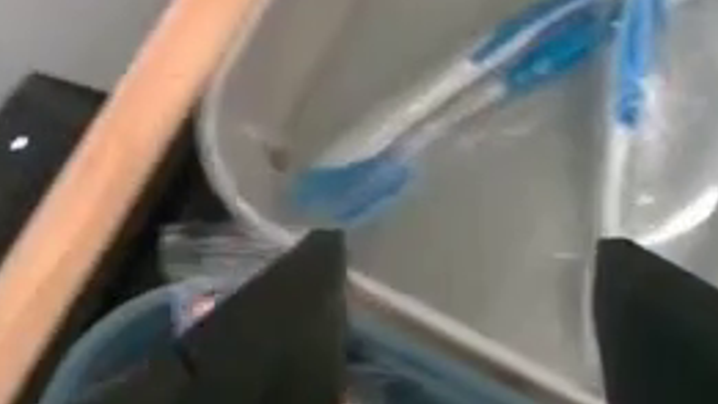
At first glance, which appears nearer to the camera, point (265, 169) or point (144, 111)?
point (265, 169)

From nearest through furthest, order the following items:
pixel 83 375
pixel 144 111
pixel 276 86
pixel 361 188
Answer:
1. pixel 83 375
2. pixel 276 86
3. pixel 361 188
4. pixel 144 111

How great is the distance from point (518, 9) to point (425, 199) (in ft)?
0.207

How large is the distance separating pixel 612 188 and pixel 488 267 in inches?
1.59

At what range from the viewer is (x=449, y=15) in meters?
0.258

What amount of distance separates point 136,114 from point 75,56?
0.942m

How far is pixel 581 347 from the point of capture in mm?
240

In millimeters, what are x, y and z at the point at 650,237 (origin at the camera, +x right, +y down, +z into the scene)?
(82, 10, 247)

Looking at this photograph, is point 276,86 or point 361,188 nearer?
point 276,86

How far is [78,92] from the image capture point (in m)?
0.636

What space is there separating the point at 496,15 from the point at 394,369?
11.6 centimetres

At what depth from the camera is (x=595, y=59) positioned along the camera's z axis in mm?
249

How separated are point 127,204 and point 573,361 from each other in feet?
0.420

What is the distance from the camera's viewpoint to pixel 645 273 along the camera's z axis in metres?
0.092

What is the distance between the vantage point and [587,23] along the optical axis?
0.799ft

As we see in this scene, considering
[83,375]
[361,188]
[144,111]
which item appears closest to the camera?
[83,375]

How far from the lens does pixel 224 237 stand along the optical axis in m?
0.174

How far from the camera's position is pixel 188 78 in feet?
0.840

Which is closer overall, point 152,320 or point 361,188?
point 152,320

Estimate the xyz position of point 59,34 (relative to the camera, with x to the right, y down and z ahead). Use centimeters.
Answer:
(-38.1, -21.5, 113.9)

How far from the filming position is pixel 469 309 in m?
0.242

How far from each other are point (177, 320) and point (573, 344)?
11.6cm

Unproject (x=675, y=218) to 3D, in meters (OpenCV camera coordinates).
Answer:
(0.090, 0.005, 0.250)
